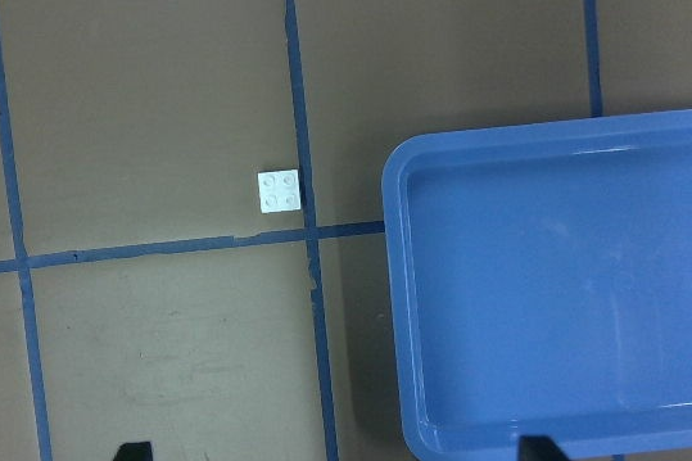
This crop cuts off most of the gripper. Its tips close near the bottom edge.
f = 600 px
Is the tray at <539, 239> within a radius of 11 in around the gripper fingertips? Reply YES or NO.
NO

